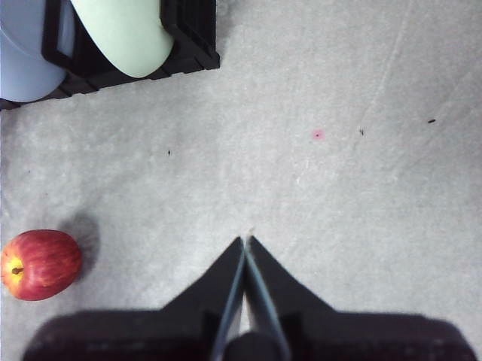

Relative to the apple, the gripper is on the right.
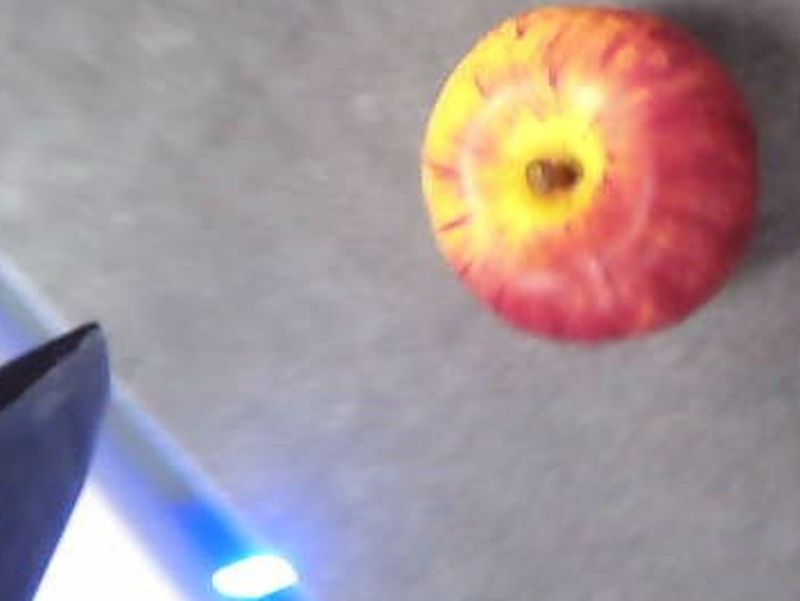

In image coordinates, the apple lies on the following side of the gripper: right.
